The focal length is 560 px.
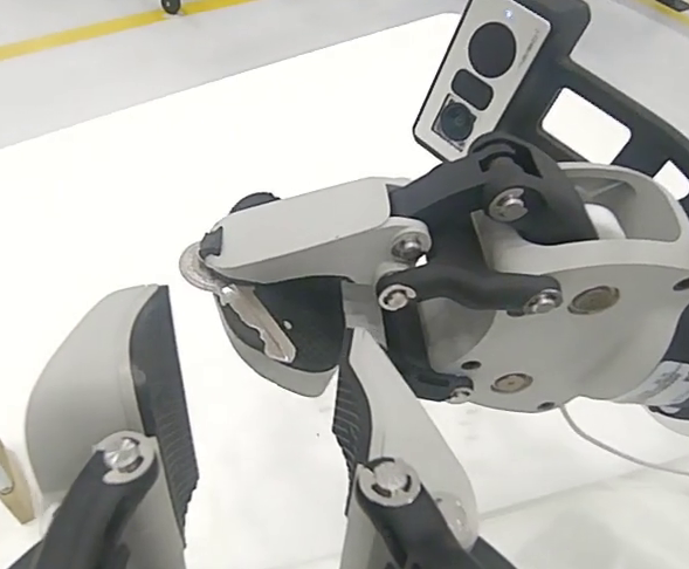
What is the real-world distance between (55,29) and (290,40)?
0.846 m

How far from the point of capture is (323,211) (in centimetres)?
14.3

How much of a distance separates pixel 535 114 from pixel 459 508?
0.570 feet

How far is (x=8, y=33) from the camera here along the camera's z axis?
1.922m

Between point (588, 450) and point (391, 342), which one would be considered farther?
point (588, 450)

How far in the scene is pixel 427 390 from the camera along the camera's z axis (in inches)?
6.59

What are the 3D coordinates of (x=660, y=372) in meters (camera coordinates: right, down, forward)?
(0.089, 0.025, 0.166)

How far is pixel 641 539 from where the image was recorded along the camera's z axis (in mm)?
317

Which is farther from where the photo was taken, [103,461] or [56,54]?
[56,54]

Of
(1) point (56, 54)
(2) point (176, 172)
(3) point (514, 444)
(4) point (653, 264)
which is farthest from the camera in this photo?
(1) point (56, 54)

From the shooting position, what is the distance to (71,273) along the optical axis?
35.7 cm

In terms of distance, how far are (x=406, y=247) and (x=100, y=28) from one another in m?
2.264

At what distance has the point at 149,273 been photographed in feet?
1.210

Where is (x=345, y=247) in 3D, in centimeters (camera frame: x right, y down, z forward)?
(0.0, -0.9, 13.9)

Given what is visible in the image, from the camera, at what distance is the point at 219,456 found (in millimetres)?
296

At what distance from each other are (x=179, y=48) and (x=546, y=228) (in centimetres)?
210.2

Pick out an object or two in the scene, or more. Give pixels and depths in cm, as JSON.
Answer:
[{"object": "padlock", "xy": [2, 468], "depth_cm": 22.6}, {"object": "small silver key", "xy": [256, 321], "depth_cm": 14.4}]

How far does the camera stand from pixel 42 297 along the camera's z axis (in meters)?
0.340
